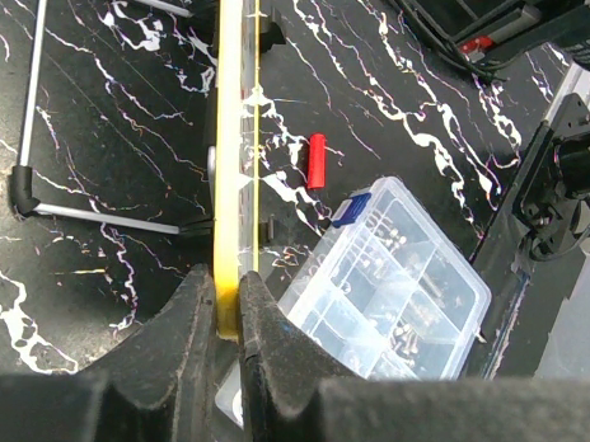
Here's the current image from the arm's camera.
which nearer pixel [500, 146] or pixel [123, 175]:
Pixel [123, 175]
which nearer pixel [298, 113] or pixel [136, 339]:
Pixel [136, 339]
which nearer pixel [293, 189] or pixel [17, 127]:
Pixel [17, 127]
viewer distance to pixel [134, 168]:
13.0 in
